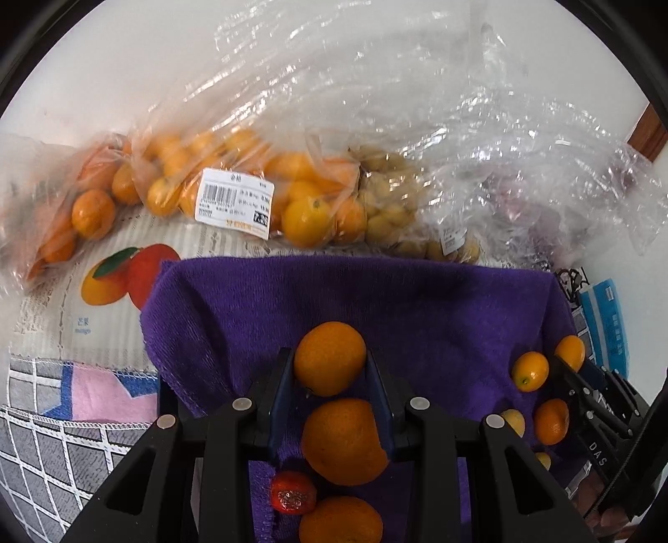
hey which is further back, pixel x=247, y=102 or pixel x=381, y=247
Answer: pixel x=381, y=247
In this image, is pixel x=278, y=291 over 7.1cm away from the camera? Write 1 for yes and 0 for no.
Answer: 1
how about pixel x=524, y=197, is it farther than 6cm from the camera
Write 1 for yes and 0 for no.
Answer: 1
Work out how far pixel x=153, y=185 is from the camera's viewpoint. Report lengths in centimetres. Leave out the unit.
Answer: 14.2
